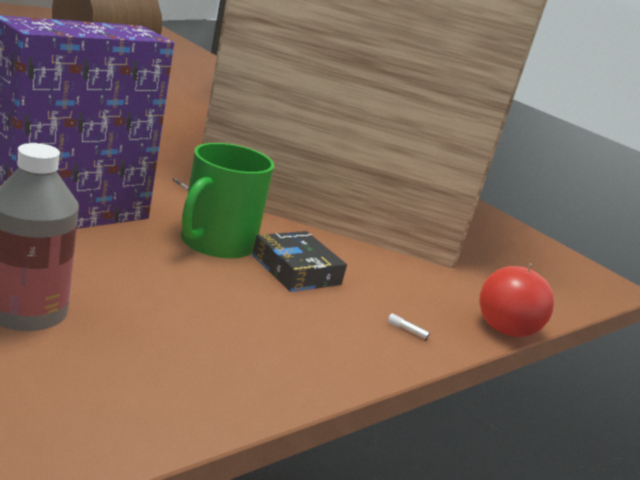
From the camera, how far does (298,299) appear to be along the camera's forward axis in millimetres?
756

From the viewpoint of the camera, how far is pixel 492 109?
83.5 cm

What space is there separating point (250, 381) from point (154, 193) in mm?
383

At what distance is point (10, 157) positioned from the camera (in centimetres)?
70.3

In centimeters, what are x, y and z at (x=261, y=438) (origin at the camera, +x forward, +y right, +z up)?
(55.0, -4.4, -15.0)

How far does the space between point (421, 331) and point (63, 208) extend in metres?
0.364

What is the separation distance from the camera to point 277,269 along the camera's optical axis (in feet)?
2.561

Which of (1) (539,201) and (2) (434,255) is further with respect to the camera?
(1) (539,201)

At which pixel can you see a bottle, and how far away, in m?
[36,242], 0.570 m

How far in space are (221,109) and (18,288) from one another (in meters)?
0.395

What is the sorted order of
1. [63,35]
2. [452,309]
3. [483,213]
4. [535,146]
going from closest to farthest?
[63,35], [452,309], [483,213], [535,146]

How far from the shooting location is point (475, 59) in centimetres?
81.9

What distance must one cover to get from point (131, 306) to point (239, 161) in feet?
0.792

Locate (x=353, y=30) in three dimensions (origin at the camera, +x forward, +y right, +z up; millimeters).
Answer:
(835, 38, 240)

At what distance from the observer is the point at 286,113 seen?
0.887 meters

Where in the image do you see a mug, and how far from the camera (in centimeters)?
(225, 200), 77.1 centimeters

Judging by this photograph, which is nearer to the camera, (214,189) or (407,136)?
(214,189)

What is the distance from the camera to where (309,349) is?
2.216ft

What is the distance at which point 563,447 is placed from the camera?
5.478ft
